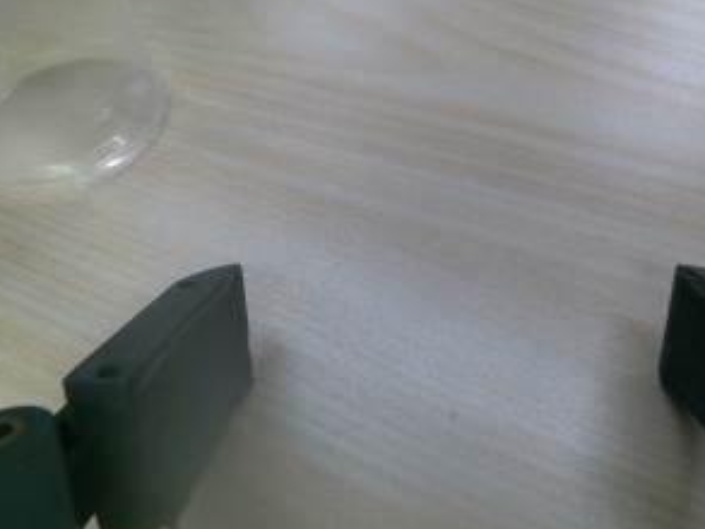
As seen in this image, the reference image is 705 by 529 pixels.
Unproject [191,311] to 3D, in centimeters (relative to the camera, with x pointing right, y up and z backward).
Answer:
(-2.3, -0.7, -7.9)

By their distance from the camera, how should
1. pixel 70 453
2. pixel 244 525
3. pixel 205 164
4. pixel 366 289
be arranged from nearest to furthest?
pixel 70 453, pixel 244 525, pixel 366 289, pixel 205 164

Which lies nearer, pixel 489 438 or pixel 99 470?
pixel 99 470

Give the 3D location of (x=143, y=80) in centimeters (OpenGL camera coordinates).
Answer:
(-6.0, 5.4, -15.9)

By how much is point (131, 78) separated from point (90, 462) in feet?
0.417

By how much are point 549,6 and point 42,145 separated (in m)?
0.157

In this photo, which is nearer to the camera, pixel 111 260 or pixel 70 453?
pixel 70 453

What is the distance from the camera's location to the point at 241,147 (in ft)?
0.479

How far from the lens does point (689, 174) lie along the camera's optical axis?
4.98 inches

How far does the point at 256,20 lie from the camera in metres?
0.171

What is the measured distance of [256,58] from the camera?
16.2 centimetres

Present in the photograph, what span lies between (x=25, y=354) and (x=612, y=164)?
0.485ft

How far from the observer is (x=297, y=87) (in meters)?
0.155

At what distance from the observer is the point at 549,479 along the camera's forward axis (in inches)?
3.85

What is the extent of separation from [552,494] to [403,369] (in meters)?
0.038

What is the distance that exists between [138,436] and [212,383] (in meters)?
0.019

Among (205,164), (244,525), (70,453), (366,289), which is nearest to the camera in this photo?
(70,453)

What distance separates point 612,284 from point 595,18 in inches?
3.73

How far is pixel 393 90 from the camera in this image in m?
0.150

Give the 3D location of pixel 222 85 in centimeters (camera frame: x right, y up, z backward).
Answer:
(-3.8, 5.3, -15.8)

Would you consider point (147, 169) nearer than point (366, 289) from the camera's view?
No

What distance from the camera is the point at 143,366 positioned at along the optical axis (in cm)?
6.7

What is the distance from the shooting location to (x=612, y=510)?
0.307 ft
